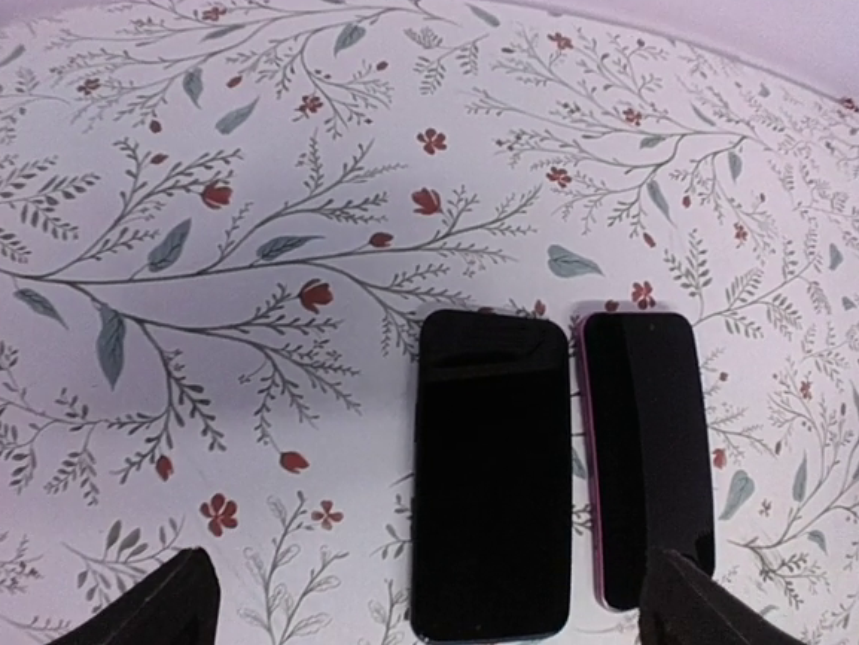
Question: Does the part of the floral table cover at (224, 194) lie within pixel columns 0 to width / 2?
Answer: Yes.

Question: Scanning this image right to left, as in Arabic, would you reach the floral table cover at (224, 194) before or after the centre?
Answer: After.

